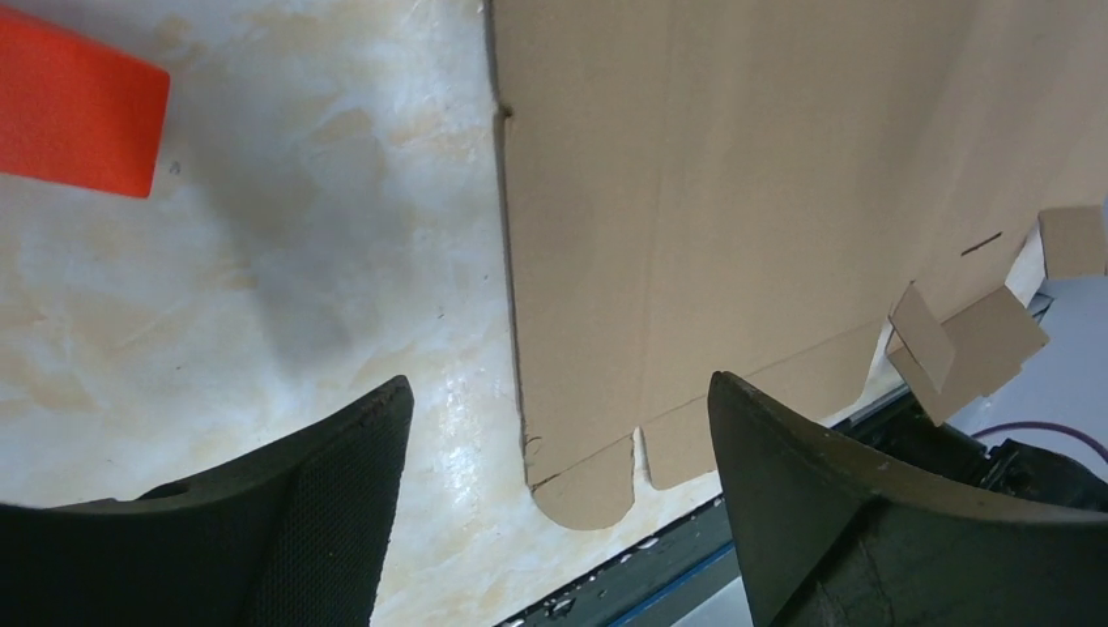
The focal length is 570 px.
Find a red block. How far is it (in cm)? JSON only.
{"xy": [82, 94], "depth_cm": 9.2}
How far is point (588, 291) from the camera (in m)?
0.206
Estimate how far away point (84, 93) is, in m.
0.092
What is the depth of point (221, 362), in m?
0.142
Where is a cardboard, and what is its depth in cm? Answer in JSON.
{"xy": [1072, 225], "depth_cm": 48.7}
